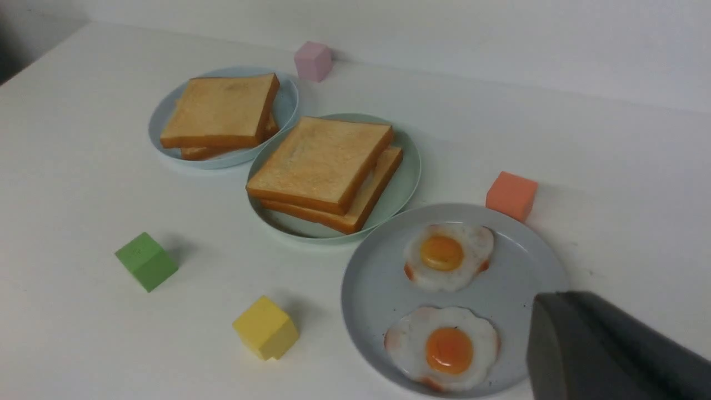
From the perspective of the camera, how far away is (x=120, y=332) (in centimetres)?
45.5

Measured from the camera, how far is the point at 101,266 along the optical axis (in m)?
0.509

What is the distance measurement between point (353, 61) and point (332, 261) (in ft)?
1.110

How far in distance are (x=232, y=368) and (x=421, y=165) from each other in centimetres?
26.5

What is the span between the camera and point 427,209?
48.2 cm

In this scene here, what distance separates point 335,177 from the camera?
48.2cm

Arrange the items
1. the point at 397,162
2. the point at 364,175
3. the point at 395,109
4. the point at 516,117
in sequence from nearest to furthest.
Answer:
the point at 364,175, the point at 397,162, the point at 516,117, the point at 395,109

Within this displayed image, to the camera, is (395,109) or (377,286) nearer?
(377,286)

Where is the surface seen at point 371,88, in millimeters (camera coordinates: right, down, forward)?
(7, -157, 653)

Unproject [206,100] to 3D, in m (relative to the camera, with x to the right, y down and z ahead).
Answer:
(-0.194, -0.133, 0.617)

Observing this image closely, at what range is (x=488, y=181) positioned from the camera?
1.707 feet

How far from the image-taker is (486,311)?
1.379 ft

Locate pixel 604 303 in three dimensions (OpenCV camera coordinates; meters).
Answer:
(0.047, 0.019, 0.099)

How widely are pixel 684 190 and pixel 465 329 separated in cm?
25.9

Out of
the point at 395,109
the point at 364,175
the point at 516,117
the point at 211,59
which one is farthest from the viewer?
the point at 211,59

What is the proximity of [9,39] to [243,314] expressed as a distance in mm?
1029

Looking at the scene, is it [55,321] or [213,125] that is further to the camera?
[213,125]

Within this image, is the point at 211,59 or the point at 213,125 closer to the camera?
the point at 213,125

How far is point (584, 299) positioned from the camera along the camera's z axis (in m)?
0.102

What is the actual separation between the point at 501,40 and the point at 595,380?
565 mm

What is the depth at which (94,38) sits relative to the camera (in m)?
0.841

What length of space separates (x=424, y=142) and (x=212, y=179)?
9.65 inches

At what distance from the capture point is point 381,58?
67.6 cm
